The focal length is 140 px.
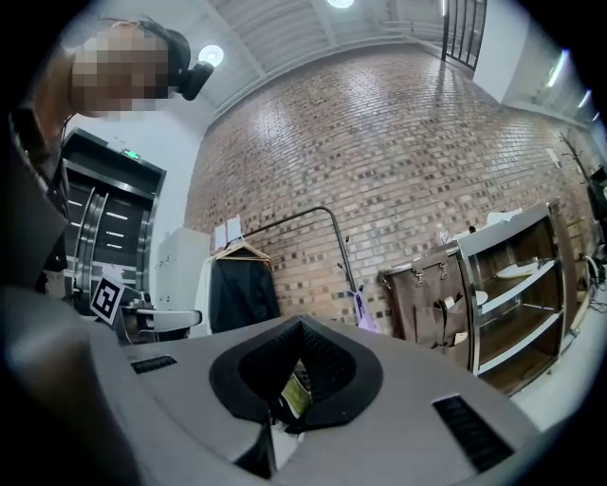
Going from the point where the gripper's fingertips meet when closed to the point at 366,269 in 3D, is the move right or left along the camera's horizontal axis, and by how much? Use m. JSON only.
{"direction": "right", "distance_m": 0.448}

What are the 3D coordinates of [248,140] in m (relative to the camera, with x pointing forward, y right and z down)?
(1.835, -0.844, -1.542)

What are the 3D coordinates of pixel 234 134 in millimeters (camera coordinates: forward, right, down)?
(2083, -1243, -1952)

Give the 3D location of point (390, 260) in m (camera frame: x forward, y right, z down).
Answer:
(0.895, 0.597, 0.126)

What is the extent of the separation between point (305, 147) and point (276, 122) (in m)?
0.87

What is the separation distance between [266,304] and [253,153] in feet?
6.04

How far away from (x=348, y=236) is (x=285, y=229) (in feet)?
1.78

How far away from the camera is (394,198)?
95.4 cm

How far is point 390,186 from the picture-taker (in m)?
0.98

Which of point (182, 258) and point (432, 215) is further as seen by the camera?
point (182, 258)

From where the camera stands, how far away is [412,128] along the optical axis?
0.97 metres

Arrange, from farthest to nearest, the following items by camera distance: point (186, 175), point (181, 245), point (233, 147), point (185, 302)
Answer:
point (186, 175) > point (233, 147) > point (181, 245) > point (185, 302)

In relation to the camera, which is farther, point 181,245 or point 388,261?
point 181,245

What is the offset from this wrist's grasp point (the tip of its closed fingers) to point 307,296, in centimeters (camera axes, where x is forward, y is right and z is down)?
(96.3, 3.9, 36.9)

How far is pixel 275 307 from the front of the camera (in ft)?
3.51

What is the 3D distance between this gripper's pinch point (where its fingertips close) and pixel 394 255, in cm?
100.8

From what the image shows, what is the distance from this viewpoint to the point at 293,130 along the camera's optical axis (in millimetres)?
1506

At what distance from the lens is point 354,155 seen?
3.744 ft

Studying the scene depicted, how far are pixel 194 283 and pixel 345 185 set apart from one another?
5.950 feet

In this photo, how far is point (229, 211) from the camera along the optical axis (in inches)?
63.61

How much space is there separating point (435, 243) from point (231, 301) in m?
1.46

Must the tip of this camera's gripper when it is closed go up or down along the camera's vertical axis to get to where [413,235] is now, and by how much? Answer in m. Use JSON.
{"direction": "up", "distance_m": 0.098}

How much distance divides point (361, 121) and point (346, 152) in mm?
471

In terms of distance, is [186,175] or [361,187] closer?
[361,187]

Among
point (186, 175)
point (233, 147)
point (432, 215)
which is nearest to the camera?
point (432, 215)

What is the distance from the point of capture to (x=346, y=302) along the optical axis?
954 mm

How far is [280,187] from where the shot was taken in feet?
4.52
